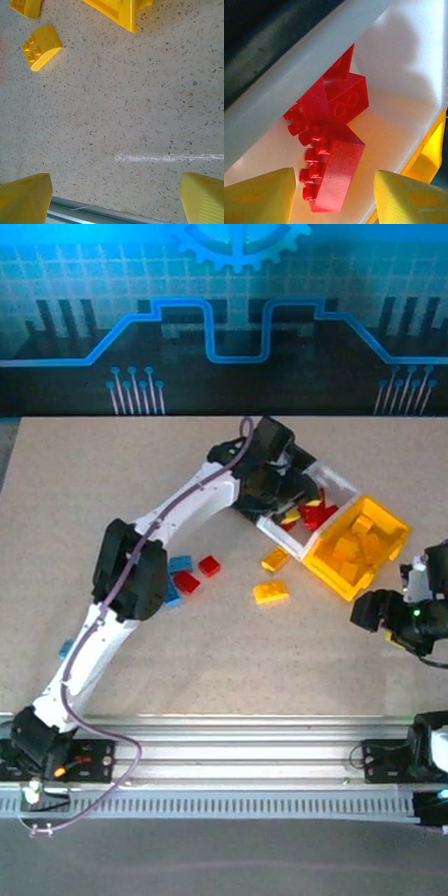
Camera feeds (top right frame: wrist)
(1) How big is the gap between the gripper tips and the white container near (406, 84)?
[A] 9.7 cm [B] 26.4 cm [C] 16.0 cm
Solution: [A]
